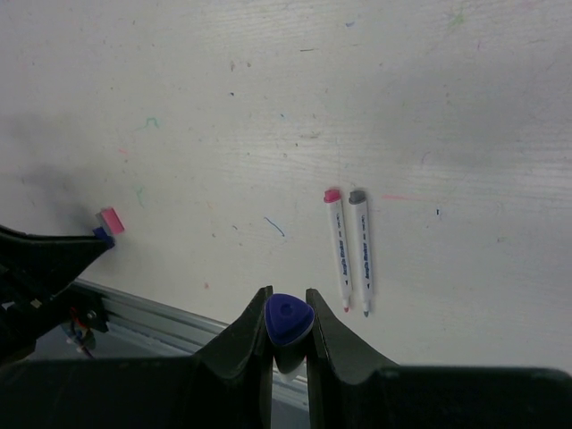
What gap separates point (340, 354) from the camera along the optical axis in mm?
78

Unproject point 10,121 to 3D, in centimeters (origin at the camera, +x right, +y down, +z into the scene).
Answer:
(-35.3, -12.3, 43.3)

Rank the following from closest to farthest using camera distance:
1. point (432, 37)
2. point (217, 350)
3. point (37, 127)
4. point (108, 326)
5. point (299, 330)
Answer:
1. point (217, 350)
2. point (299, 330)
3. point (432, 37)
4. point (37, 127)
5. point (108, 326)

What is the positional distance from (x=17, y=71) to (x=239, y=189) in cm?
30.3

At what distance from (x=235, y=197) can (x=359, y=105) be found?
14.0 centimetres

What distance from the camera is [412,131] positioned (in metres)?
0.23

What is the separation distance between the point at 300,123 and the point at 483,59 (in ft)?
0.40

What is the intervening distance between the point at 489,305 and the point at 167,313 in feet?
1.20

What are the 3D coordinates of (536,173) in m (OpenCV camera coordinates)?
(0.145, -0.028, 0.207)

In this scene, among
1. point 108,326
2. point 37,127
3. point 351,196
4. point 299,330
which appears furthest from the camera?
point 108,326

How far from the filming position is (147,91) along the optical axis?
0.31 m

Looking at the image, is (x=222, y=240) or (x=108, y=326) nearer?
(x=222, y=240)

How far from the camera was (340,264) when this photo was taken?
0.29 m

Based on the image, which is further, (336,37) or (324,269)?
(324,269)

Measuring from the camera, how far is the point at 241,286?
1.202 ft

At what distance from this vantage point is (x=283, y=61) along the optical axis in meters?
0.25

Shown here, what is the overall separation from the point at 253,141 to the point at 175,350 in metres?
0.33

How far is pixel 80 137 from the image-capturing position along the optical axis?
0.38 meters

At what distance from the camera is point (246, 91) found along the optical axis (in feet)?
0.89

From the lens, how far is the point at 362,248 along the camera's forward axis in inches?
10.64

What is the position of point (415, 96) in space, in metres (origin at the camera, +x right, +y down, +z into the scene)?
(0.076, -0.077, 0.219)

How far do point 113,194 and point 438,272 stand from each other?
13.81 inches

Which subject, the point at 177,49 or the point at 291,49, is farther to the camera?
the point at 177,49
